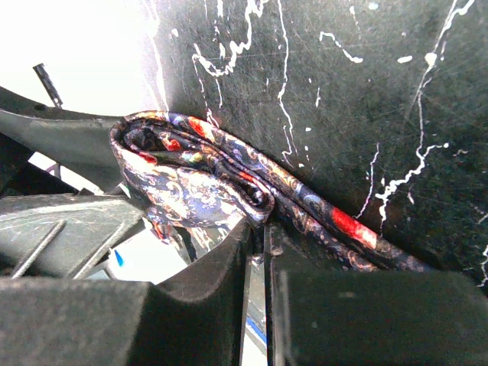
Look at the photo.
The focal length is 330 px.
Please say if the patterned fabric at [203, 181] is on the left or right of the tool.
left
how far forward along the gripper's axis is the patterned fabric relative to the finger tips
Use m. Just the number.
0.008
